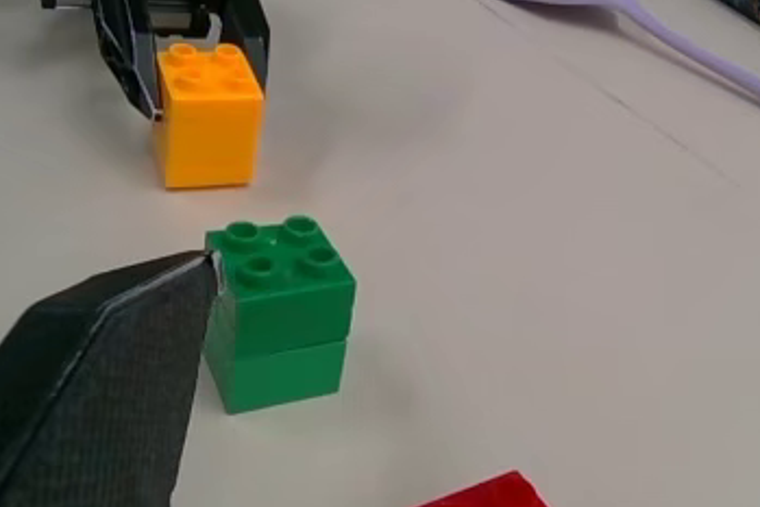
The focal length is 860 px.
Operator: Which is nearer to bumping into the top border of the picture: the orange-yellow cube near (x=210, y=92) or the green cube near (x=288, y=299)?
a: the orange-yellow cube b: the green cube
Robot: a
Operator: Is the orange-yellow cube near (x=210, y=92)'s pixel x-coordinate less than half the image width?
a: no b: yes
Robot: b
